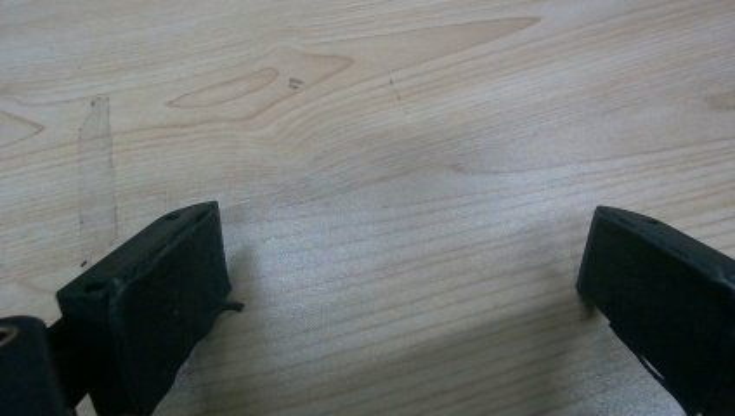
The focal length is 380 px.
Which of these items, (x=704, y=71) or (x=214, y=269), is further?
(x=704, y=71)

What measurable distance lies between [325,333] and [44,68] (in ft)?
0.558

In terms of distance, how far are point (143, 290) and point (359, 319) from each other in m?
0.069

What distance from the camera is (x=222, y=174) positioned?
14.1cm

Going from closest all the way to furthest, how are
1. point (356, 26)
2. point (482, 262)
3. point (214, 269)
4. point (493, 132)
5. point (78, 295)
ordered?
point (78, 295), point (214, 269), point (482, 262), point (493, 132), point (356, 26)

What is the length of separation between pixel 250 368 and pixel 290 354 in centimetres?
1.3

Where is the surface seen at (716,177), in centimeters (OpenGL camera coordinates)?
(12.9, 1.1, -13.8)

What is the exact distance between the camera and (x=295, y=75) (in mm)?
161

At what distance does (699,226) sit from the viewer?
0.431 feet

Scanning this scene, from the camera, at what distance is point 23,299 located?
0.124m

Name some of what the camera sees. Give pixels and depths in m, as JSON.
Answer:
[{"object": "table", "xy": [415, 130], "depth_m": 0.148}]

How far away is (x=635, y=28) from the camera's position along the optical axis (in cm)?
16.9

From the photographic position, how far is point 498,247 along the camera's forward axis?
0.424 feet

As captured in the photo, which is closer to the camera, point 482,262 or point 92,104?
point 482,262

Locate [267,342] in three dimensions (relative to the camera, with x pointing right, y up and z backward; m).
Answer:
(-0.031, -0.042, -0.118)

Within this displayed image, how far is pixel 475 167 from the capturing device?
0.142 meters

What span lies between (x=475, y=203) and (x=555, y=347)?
2.08 inches

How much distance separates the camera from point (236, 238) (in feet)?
0.431
